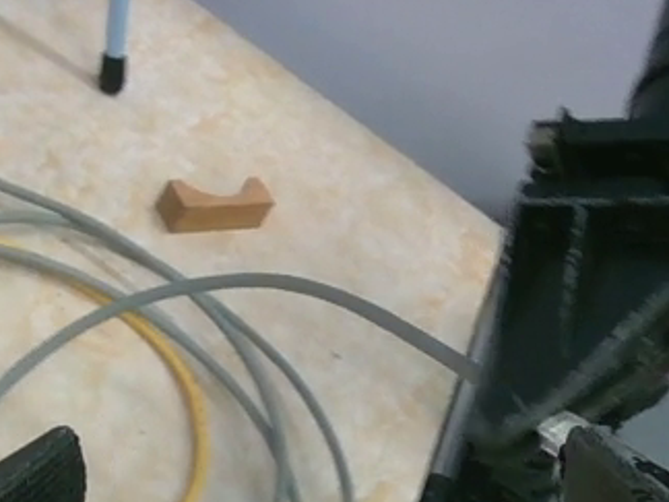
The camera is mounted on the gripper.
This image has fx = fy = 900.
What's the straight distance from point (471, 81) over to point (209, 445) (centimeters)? 47.7 cm
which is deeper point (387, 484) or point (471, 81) Point (471, 81)
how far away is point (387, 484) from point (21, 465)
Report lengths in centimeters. 42.2 cm
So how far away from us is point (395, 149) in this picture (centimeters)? 81.0 cm
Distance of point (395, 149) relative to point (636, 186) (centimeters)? 54.3 cm
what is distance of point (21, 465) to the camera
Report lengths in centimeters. 12.1 cm
